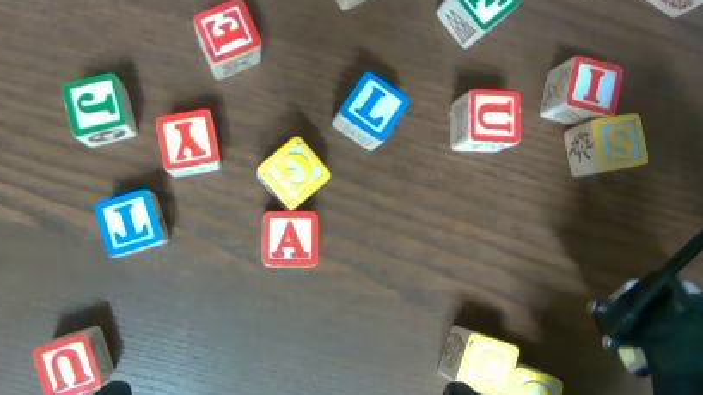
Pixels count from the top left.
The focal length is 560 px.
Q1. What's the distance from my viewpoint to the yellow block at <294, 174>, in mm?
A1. The depth is 307 mm.

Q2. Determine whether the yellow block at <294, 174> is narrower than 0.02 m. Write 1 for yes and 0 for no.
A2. 0

